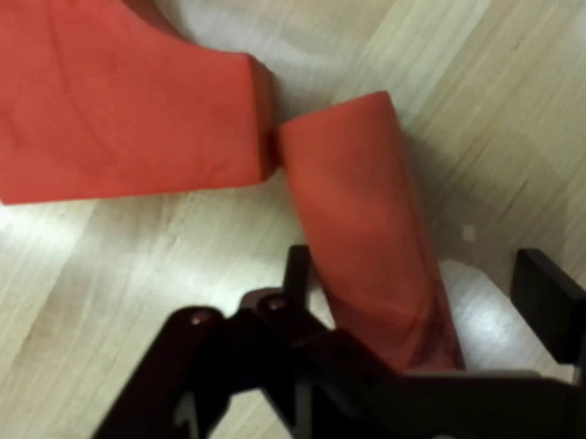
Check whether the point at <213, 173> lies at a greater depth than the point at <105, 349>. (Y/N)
N.
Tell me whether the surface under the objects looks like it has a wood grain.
Yes, the surface has a pale wood-grain look.
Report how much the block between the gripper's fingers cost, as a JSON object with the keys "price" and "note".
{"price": null, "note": "The photo doesn't show what the block cost."}
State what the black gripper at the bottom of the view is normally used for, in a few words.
Grasping and holding objects.
